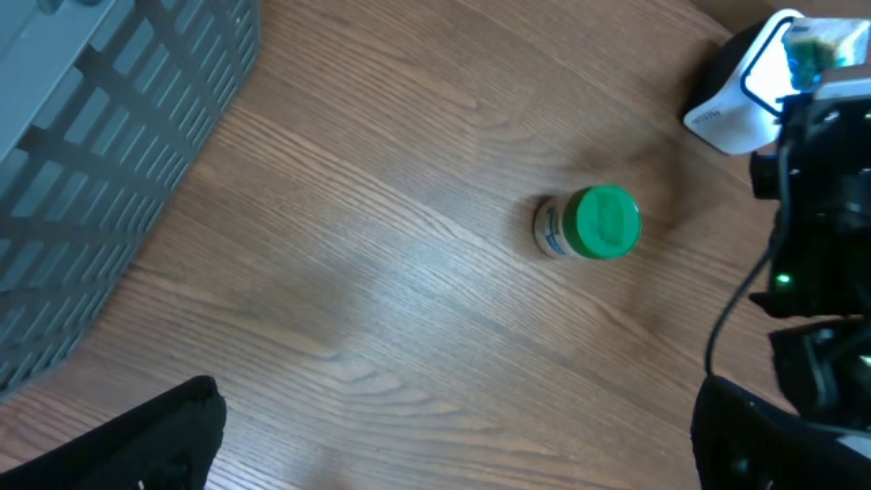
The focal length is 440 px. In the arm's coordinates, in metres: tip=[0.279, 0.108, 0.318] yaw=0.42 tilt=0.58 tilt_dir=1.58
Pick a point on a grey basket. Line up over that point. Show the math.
Grey basket: pixel (125, 70)
Going straight down, the gripper lands at: (346, 305)
Error right in the picture ≈ -0.110 m
Error up in the picture ≈ 0.116 m
Picture right, in the arm's axes = (cos(yaw), sin(yaw)) = (cos(0.42), sin(0.42)) = (0.913, 0.408)
Picture up, in the arm's axes = (-sin(yaw), cos(yaw)) = (-0.408, 0.913)
Move = error right × picture right + error up × picture up = -0.110 × (0.913, 0.408) + 0.116 × (-0.408, 0.913) = (-0.148, 0.061) m
New position = tip + move = (0.279, 0.108) + (-0.148, 0.061) = (0.131, 0.169) m
Length of the move = √((-0.148)² + 0.061²) = 0.160 m
Already lined up (within 0.02 m)? 0.160 ≥ 0.02, so no
